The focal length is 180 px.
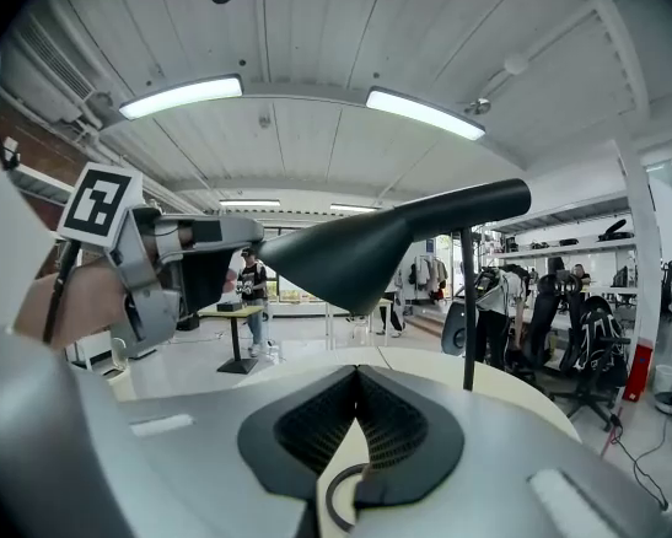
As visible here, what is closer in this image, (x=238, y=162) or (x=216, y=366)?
(x=216, y=366)

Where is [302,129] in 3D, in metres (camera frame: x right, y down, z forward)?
(-0.375, -1.447, 1.690)

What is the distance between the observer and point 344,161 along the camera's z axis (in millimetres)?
2233

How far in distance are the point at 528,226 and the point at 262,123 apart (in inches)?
122.62

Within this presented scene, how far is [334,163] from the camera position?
230.5 centimetres

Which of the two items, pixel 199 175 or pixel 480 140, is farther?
pixel 199 175

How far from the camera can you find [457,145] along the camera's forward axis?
1.595 metres

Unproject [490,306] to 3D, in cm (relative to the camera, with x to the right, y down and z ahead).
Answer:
(100.0, 23.9, 94.6)

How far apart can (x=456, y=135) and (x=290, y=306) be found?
12.785ft

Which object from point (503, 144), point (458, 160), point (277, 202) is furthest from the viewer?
point (277, 202)

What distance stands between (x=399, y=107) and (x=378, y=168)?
134.0 cm

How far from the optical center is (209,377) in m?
1.475

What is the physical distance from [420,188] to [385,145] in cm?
120.7

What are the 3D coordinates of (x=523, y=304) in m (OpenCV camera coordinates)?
(1.353, 0.244, 0.933)

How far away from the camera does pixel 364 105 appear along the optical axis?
115.1 cm

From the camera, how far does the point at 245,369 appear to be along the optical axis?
1639mm

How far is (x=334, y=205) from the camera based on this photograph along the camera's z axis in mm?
3088

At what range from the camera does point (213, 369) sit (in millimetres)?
1642

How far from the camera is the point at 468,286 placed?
14.1 centimetres

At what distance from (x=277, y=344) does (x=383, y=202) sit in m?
2.925

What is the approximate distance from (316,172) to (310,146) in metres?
0.566

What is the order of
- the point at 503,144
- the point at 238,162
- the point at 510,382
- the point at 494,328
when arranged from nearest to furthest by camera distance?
the point at 510,382, the point at 494,328, the point at 503,144, the point at 238,162

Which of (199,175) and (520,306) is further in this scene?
(199,175)
